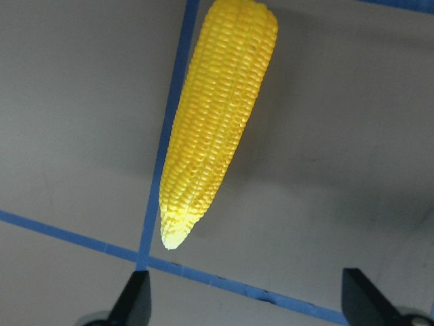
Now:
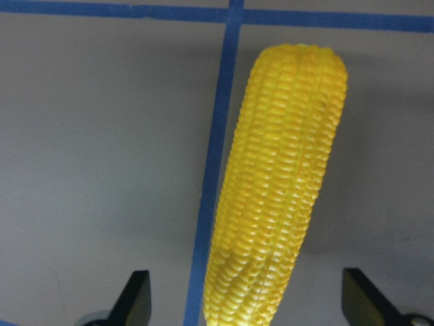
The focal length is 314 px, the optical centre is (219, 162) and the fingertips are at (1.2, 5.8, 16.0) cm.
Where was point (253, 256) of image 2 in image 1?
[194, 158]
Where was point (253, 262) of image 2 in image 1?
[194, 162]
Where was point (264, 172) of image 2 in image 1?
[206, 97]
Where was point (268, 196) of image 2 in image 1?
[208, 114]
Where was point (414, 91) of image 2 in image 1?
[333, 45]
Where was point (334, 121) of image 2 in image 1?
[263, 62]
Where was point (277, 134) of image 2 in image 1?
[218, 68]
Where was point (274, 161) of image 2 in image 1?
[214, 88]
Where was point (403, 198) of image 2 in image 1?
[314, 129]
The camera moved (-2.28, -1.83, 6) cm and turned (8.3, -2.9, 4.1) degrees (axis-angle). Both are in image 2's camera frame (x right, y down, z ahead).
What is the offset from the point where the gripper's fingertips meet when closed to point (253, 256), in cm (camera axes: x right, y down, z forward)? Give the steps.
Match in image 1: (194, 158)
Lens distortion: small
With the camera's turn undone = (194, 158) rotated by (-8.3, 2.9, -4.1) degrees = (211, 205)
Parallax in y = 205 - 256 = -51 px
Pixels from centre = 205 - 162 = 43 px
Depth = (focal length × move down - pixels from centre × move ahead) / parallax = (314 × (-1.83) - 43 × 6) / (-51) = (-574.62 - 258) / (-51) = -832.62 / (-51) = 16.3 cm
Right of the camera = (x - centre x) × depth / focal length = (253 - 219) × 16.3 / 314 = 1.8 cm
Down from the camera = (y - centre y) × depth / focal length = (256 - 162) × 16.3 / 314 = 4.9 cm
Offset = (right, down, depth) - fingertips = (1.8, 4.9, 16.3) - (1.2, 5.8, 16.0) = (0.6, -0.9, 0.3) cm
Between the fingers? yes
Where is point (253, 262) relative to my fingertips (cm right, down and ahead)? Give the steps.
Match in image 1: (194, 162)
Lens distortion: small
With the camera's turn undone = (194, 162) rotated by (-8.3, 2.9, -4.1) degrees = (211, 209)
Parallax in y = 209 - 262 = -53 px
Pixels from centre = 209 - 162 = 47 px
Depth = (focal length × move down - pixels from centre × move ahead) / parallax = (314 × (-1.83) - 47 × 6) / (-53) = (-574.62 - 282) / (-53) = -856.62 / (-53) = 16.2 cm
Right of the camera = (x - centre x) × depth / focal length = (253 - 219) × 16.2 / 314 = 1.8 cm
Down from the camera = (y - centre y) × depth / focal length = (262 - 162) × 16.2 / 314 = 5.2 cm
Offset = (right, down, depth) - fingertips = (1.8, 5.2, 16.2) - (1.2, 5.8, 16.0) = (0.6, -0.6, 0.2) cm
Between the fingers? yes
